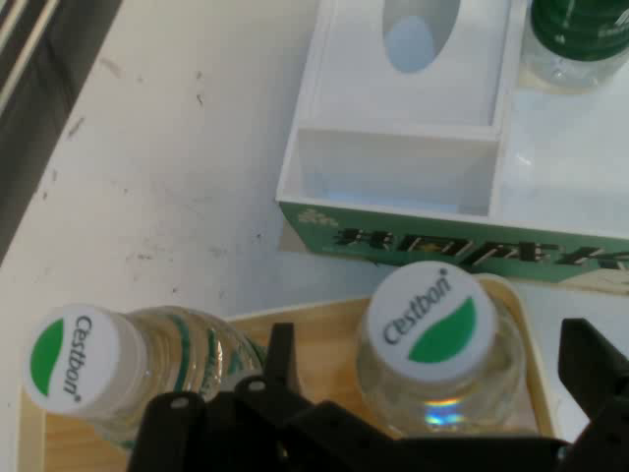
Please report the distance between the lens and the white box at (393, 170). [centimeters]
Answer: 32.5 centimeters
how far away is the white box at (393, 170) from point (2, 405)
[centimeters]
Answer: 29.5 centimeters
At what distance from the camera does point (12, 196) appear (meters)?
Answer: 0.687 meters
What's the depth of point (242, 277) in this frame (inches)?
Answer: 15.0 inches
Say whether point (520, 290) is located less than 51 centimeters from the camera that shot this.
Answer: yes
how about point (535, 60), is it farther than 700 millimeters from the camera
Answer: no
